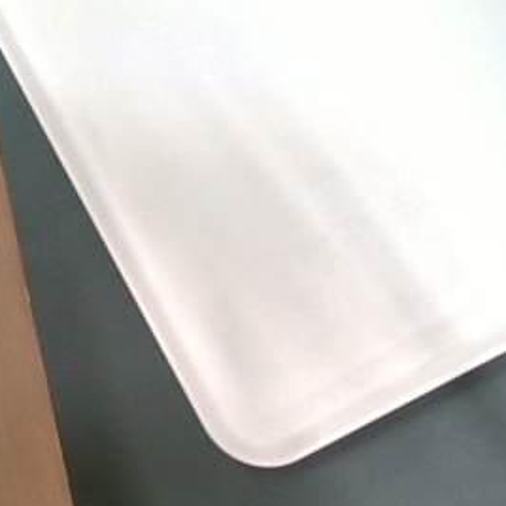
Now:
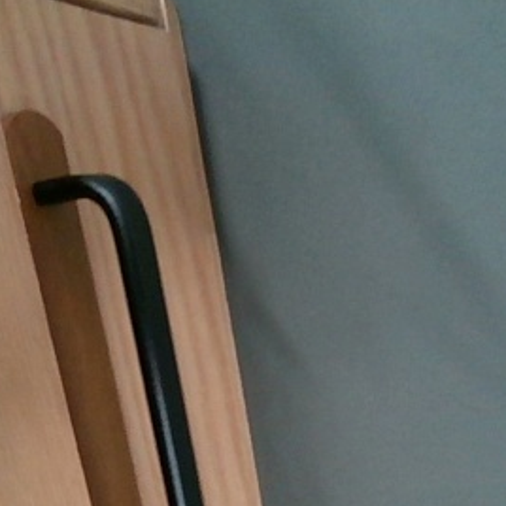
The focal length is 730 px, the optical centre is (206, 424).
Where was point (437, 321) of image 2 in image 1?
hidden
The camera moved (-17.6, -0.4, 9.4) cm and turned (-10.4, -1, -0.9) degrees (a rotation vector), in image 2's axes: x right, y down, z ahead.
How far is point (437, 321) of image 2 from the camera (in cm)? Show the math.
Same point in image 1: hidden, so can't triangulate
Estimated depth ≈ 31.3 cm
